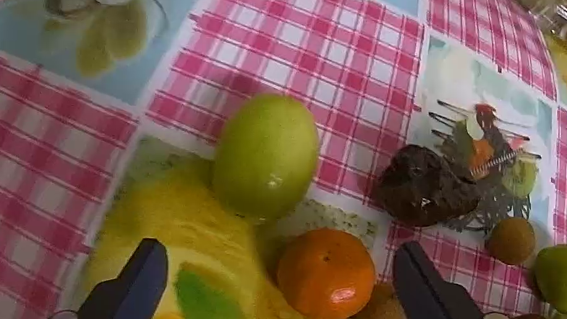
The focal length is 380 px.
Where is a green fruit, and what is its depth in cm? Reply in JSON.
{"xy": [266, 157], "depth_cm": 13.3}
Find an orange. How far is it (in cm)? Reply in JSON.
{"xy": [326, 282], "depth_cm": 12.8}
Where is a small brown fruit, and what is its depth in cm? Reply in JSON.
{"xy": [510, 240], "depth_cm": 16.3}
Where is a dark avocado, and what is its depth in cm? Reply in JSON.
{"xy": [428, 192], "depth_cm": 14.6}
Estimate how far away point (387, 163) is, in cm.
18.2
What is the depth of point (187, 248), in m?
0.146
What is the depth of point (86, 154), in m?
0.150
